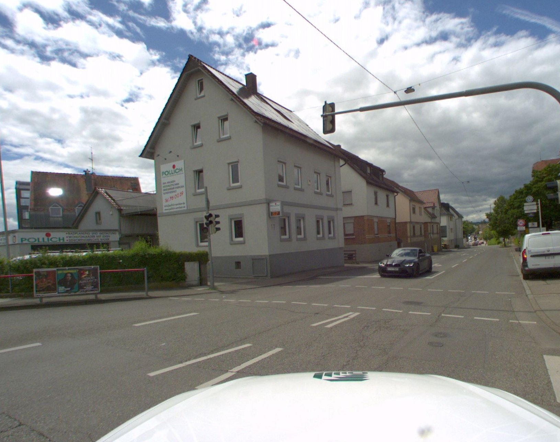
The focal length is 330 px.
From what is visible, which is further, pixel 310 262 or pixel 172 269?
pixel 310 262

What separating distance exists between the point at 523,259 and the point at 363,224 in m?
19.2

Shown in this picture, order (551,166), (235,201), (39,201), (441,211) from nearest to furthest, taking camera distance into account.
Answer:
(235,201)
(551,166)
(39,201)
(441,211)

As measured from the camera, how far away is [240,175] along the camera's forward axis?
19497 mm

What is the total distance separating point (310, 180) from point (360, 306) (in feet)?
49.6

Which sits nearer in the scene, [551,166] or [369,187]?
[369,187]

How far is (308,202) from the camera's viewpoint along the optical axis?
21866mm

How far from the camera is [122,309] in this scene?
10425 mm

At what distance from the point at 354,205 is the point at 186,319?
25.2 metres

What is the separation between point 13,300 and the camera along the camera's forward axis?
13.9 meters

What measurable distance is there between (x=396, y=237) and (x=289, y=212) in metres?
27.7

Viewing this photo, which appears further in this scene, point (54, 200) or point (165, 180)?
point (54, 200)

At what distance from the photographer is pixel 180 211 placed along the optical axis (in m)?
22.4

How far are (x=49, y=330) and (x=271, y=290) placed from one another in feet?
22.0

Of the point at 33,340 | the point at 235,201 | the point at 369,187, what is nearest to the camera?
the point at 33,340

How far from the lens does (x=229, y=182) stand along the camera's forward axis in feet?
65.9

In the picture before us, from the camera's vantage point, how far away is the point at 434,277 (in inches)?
556

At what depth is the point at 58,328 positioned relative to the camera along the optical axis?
797 cm

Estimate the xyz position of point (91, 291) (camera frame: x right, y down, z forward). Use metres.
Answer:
(-6.39, 2.47, 12.77)

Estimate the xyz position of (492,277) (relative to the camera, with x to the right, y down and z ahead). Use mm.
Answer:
(9167, 2388, 12955)

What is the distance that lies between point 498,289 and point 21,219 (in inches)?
2162

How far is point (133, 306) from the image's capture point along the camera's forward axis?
11006 mm

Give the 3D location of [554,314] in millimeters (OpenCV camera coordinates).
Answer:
(5534, 1836, 5788)
